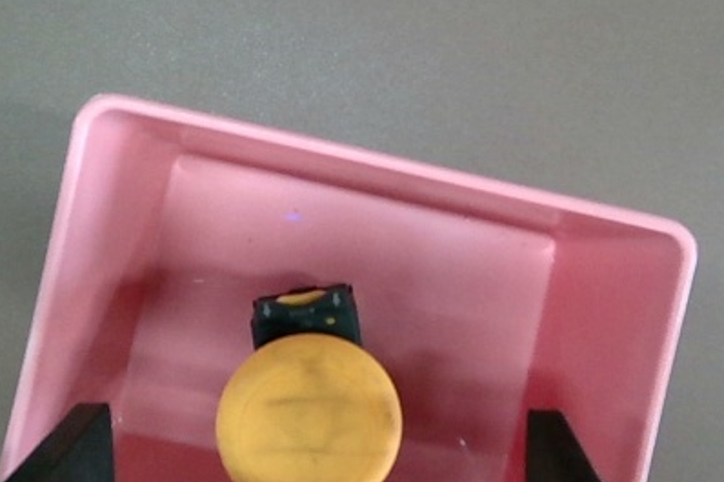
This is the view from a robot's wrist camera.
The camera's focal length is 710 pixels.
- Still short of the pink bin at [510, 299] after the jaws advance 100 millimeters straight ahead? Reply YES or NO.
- NO.
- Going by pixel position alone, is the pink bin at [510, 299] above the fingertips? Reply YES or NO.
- YES.
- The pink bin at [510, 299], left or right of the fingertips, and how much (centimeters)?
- Roughly 5.7 centimeters right for the pink bin at [510, 299].
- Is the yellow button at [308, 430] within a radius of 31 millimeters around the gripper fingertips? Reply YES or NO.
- YES.
